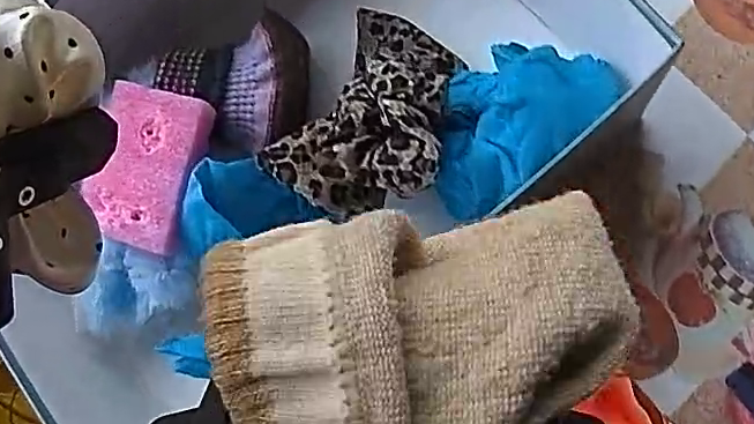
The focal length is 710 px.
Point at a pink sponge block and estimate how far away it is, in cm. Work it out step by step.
Pixel: (136, 198)
Endpoints: (122, 243), (164, 91)
Size in pixels = sqrt((164 - 122)^2 + (243 - 91)^2) = 158 px
True size: about 7.0 cm
Depth = focal length * true size / size in pixels = 710 * 7.0 / 158 = 31.5 cm
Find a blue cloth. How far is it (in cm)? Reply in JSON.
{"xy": [508, 119], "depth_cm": 27.2}
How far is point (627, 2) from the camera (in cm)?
25.1
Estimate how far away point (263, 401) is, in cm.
9.1
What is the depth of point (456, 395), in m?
0.09
